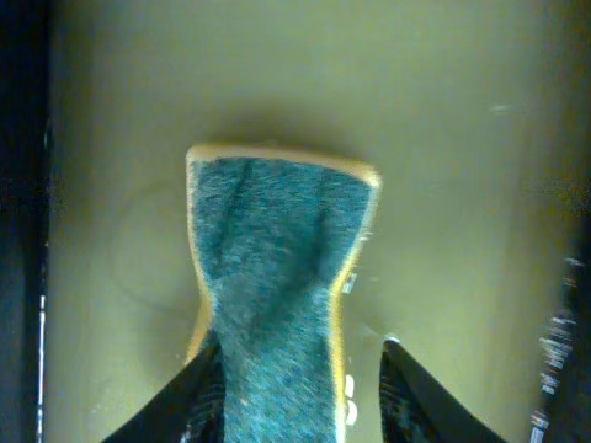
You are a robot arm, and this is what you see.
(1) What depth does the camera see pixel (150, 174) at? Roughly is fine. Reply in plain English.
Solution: Pixel (150, 174) sits about 13 centimeters away.
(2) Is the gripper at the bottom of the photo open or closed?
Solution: The gripper is open, with a gap between its two dark fingers.
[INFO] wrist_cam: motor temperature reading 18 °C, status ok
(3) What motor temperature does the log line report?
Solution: 18 °C
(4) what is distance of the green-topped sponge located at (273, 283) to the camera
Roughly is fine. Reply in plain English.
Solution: The depth is 11 centimeters.
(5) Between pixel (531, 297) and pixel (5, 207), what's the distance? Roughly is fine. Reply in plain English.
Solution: That's roughly 17 centimeters.
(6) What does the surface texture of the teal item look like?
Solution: It looks rough and speckled, with darker creases or streaks.
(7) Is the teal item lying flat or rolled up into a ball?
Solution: Lying flat
